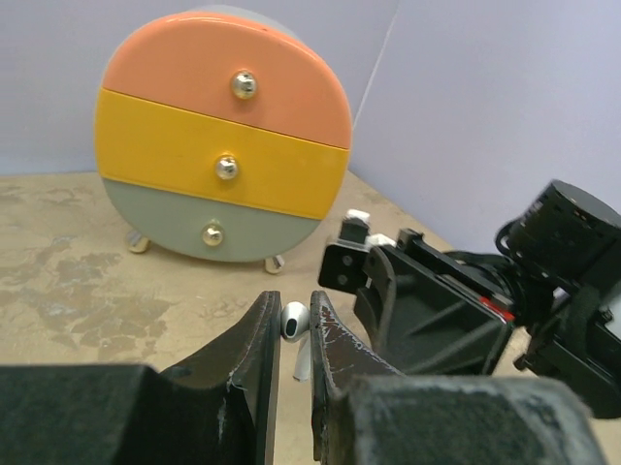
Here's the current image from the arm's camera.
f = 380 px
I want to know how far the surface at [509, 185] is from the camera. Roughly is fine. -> 24 inches.
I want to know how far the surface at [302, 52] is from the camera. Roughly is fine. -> 12 inches.
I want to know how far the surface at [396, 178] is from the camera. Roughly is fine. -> 30 inches.
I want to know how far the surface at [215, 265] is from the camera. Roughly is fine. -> 17 inches.
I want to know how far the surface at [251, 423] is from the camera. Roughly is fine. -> 3 inches.
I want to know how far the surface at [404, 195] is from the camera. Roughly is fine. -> 30 inches.
